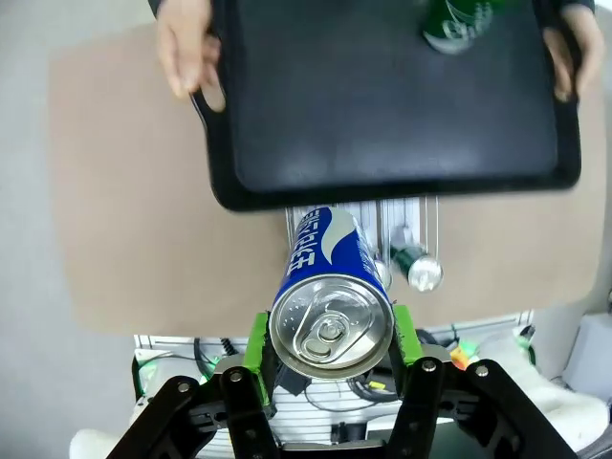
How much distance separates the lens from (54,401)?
5.953ft

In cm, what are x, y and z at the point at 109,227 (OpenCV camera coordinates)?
(-37.2, -1.3, 58.5)

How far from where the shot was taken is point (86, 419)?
1.836 metres

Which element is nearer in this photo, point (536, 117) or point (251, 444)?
point (251, 444)

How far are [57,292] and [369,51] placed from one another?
204.6cm

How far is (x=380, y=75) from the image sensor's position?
31.7 cm

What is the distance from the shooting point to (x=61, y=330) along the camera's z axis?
5.491 ft

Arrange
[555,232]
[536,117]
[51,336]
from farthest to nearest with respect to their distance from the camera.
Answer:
[51,336], [555,232], [536,117]

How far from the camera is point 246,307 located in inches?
24.23

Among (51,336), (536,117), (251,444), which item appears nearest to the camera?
(251,444)

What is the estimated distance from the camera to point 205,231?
58.6 centimetres

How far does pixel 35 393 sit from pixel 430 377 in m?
2.910

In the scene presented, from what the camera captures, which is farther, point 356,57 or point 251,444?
point 356,57

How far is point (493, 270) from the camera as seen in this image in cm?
59.9

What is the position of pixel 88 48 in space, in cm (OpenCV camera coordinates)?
(-42.5, -36.3, 51.2)

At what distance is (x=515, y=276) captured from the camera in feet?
1.975

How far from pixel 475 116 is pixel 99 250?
2.169 ft

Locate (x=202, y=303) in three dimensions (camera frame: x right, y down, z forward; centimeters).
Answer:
(-19.2, 12.9, 61.5)

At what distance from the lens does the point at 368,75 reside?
1.043ft

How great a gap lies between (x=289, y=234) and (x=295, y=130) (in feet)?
0.878

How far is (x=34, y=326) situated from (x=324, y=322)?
7.853 feet

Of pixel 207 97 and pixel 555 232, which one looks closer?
pixel 207 97

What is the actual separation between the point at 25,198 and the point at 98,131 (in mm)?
1497
